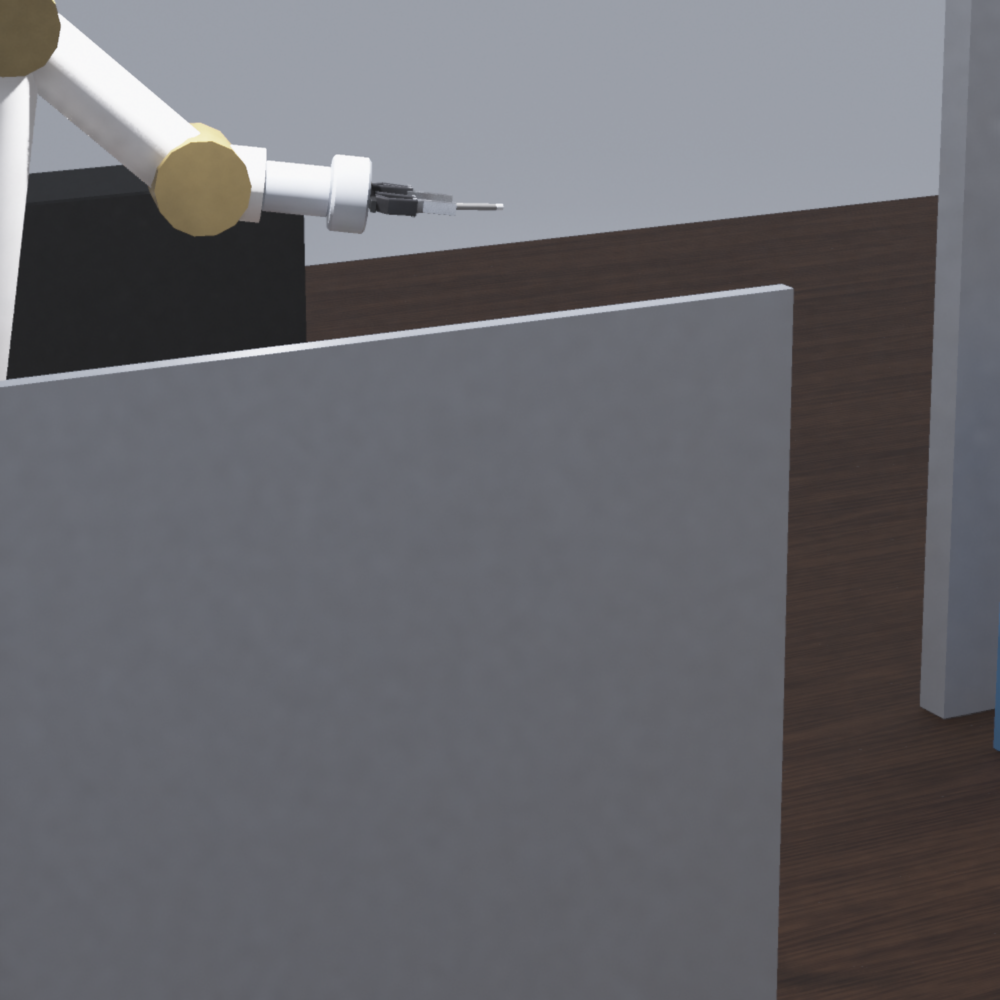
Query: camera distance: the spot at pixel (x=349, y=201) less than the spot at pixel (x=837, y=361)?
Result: Yes.
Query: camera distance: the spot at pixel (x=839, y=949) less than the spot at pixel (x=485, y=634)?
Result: No.
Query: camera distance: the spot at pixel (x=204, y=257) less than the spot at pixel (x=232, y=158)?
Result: No.
